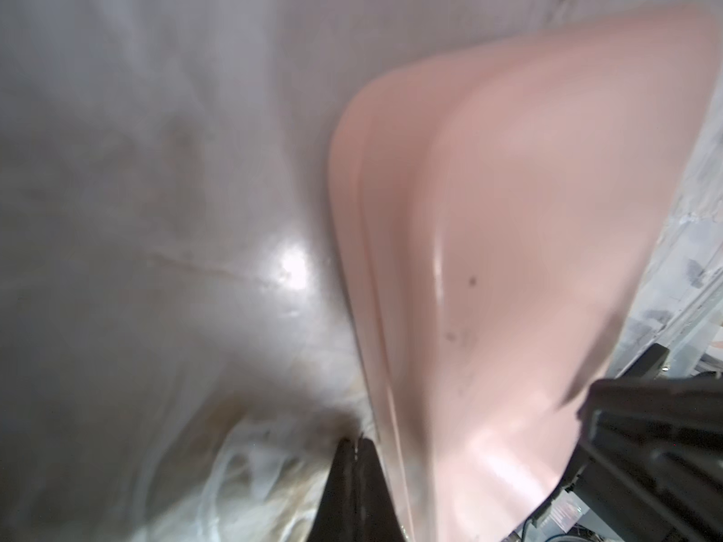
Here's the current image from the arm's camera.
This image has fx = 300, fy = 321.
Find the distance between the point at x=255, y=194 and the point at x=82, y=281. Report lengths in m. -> About 0.027m.
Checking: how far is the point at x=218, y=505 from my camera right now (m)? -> Roughly 0.074m.
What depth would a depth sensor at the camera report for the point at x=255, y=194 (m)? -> About 0.050m from the camera.
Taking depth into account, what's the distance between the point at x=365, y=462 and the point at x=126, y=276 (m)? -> 0.068m
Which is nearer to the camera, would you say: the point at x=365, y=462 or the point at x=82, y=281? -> It looks like the point at x=82, y=281 is nearer.
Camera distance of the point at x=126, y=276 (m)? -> I'd estimate 0.046m.
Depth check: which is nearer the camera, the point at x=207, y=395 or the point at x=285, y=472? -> That would be the point at x=207, y=395.
